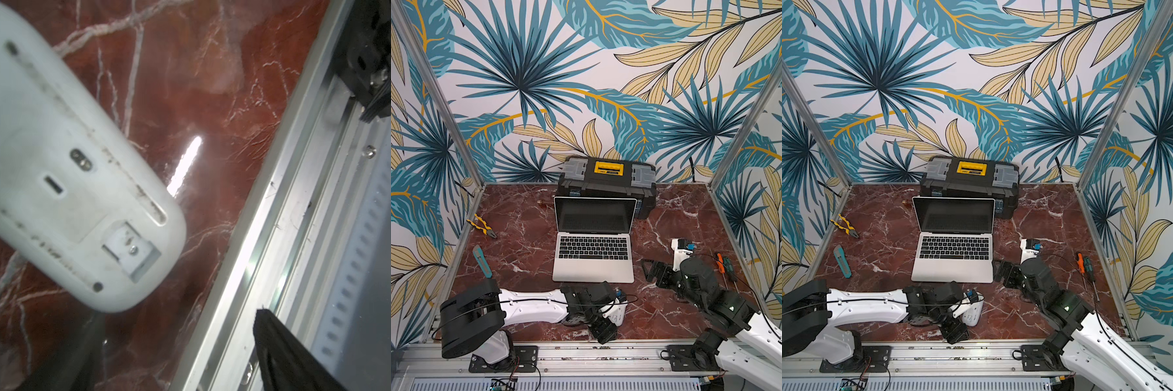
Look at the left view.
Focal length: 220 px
How much up or down, in end-effector terms, separates the jaws' aim from the white mouse near (17,153) (m)? Roughly is fine.
Answer:
0.07m up
Lateral shift needed to align the end effector with the white mouse near (17,153) (m)? Roughly is fine.
Answer:
0.05m left
